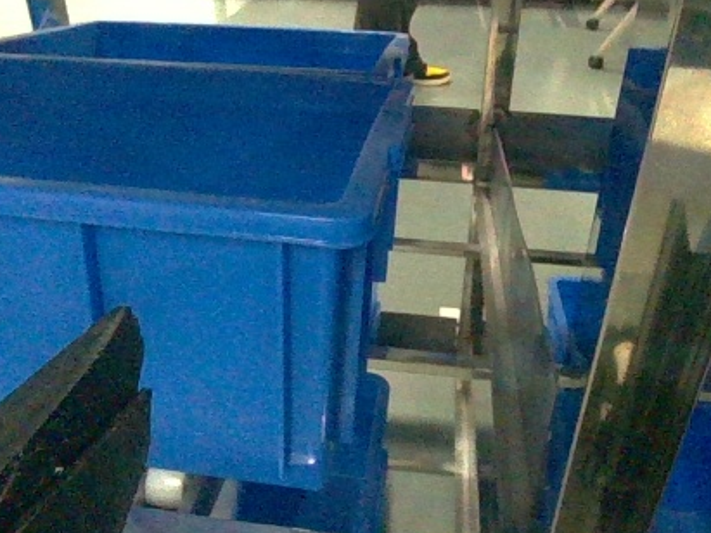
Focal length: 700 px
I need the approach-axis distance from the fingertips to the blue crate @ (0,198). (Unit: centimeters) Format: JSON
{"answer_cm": 20}
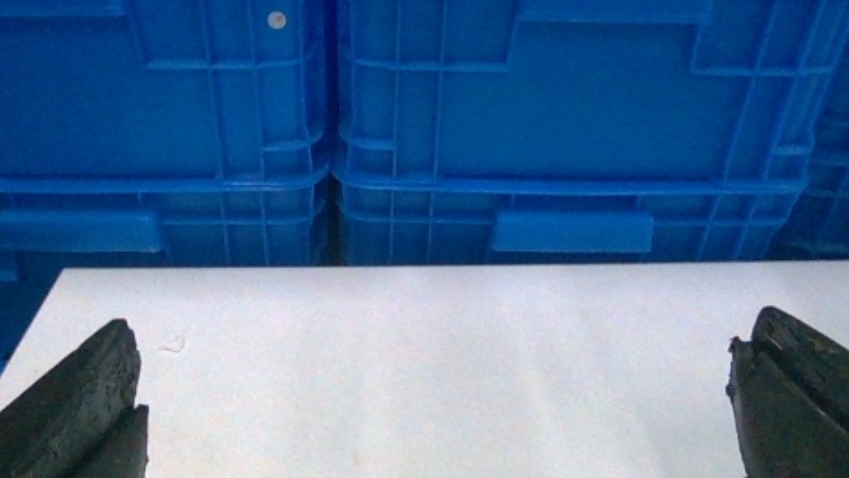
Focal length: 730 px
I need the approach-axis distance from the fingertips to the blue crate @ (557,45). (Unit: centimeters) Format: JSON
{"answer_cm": 33}
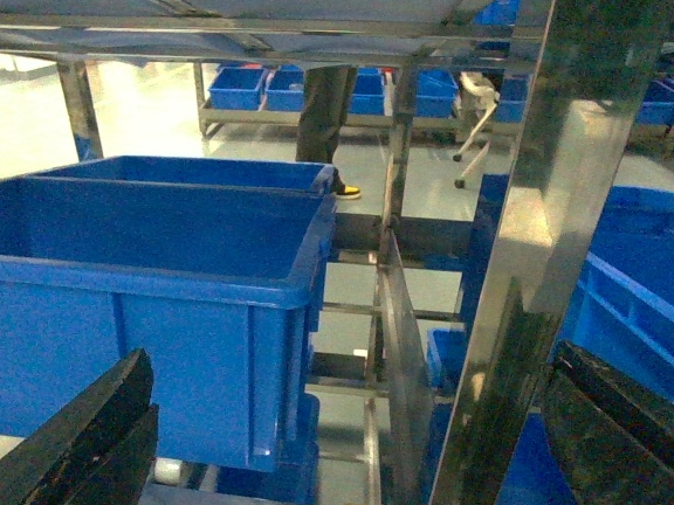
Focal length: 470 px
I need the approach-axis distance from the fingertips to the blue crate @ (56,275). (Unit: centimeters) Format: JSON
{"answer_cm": 20}
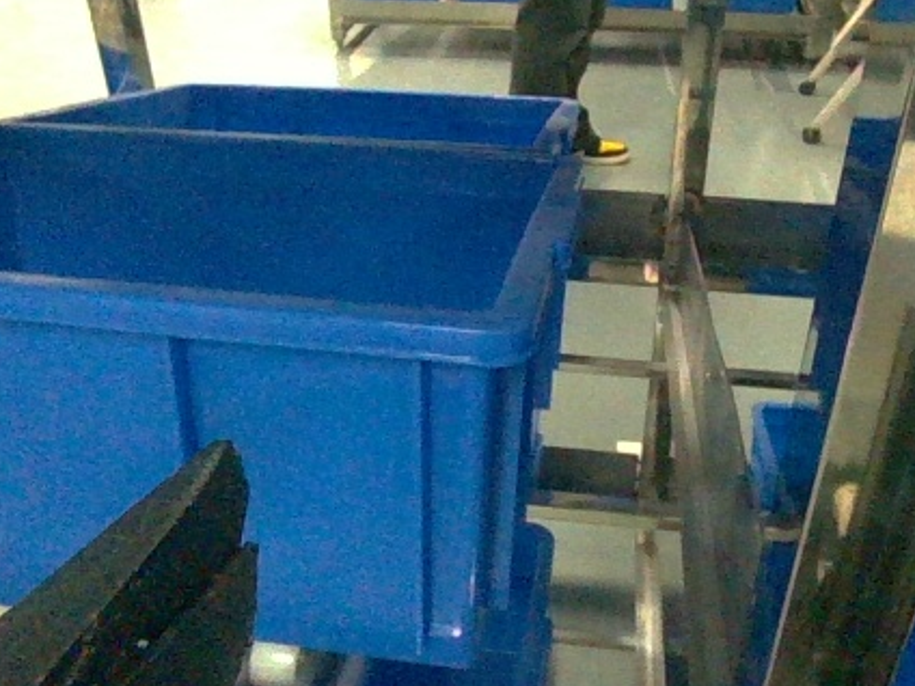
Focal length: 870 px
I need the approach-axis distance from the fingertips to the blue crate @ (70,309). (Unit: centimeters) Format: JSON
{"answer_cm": 20}
